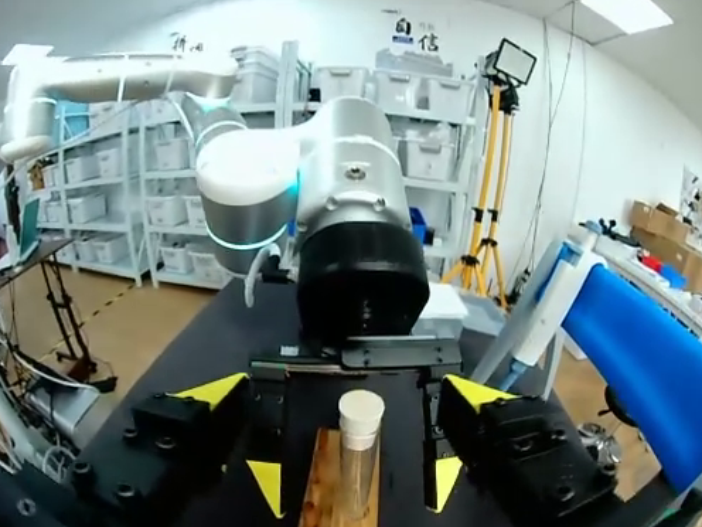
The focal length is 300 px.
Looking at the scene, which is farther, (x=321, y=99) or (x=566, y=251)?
(x=321, y=99)

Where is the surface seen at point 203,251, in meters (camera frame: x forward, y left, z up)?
(2.046, 1.107, 0.097)

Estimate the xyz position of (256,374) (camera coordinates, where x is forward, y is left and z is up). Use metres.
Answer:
(0.169, 0.058, -0.068)

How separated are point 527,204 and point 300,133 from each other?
8.116 feet

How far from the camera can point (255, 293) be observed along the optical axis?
0.68m

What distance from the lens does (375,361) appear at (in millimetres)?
167

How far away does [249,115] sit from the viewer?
6.451 ft

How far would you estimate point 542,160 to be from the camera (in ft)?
6.69

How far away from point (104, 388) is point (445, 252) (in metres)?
2.16

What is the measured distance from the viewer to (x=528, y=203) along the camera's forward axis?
7.155ft

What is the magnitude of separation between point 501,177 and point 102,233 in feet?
12.08

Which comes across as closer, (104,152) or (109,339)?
(109,339)

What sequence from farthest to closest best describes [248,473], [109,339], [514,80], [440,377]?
[109,339]
[514,80]
[248,473]
[440,377]

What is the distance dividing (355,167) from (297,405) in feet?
1.07

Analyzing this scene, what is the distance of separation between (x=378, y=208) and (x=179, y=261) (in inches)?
92.33

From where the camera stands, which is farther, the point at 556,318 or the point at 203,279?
the point at 203,279

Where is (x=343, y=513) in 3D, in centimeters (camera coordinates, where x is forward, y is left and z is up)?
(17.1, 0.5, -19.3)

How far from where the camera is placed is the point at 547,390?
329mm

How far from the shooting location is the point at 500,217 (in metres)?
2.24

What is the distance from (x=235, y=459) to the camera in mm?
279

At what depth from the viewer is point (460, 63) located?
182.9 centimetres

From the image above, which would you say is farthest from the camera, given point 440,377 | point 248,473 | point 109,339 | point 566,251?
point 109,339

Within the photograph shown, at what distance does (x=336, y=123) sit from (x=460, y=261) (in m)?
1.61
